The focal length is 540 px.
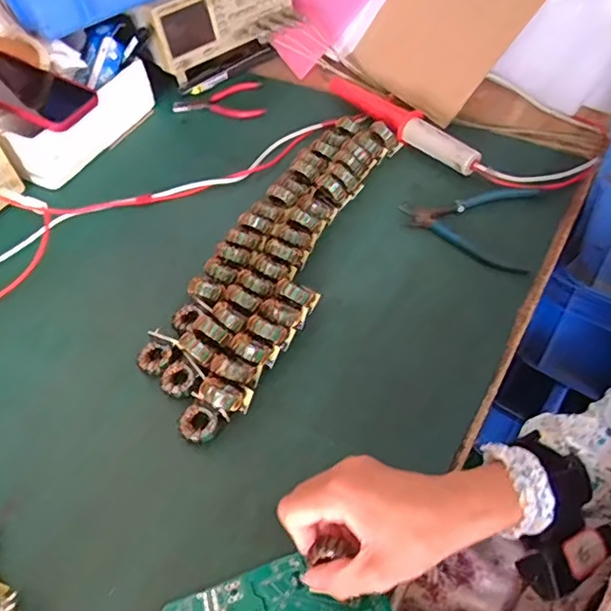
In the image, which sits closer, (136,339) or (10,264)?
(136,339)

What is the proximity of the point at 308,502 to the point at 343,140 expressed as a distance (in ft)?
1.447

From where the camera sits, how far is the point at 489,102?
703 millimetres

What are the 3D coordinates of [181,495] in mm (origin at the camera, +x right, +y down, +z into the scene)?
(-100, 152, 433)

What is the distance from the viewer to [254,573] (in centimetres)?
39.3

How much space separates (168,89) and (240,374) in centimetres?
50.0

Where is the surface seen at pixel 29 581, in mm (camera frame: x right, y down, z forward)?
(-203, 203, 397)

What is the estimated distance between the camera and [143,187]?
2.215ft

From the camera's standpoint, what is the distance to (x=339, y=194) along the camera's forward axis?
605 mm

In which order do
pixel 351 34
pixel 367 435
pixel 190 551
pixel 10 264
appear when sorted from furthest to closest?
pixel 351 34
pixel 10 264
pixel 367 435
pixel 190 551

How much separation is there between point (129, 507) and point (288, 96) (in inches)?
22.88

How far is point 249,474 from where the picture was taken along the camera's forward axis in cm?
44.0

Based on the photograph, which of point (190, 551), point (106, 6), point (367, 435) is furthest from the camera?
point (106, 6)

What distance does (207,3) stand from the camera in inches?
27.92

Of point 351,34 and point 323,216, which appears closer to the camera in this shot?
point 323,216

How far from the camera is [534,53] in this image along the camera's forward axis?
0.865 m

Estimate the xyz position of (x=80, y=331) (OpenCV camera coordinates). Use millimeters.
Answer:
(-222, 26, 534)

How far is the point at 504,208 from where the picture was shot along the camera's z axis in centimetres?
60.2

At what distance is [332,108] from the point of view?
0.760 metres

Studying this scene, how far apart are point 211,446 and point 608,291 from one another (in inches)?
17.86

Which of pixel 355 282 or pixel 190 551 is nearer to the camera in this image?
pixel 190 551

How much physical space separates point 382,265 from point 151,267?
245 millimetres

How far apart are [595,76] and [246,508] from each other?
2.982 ft
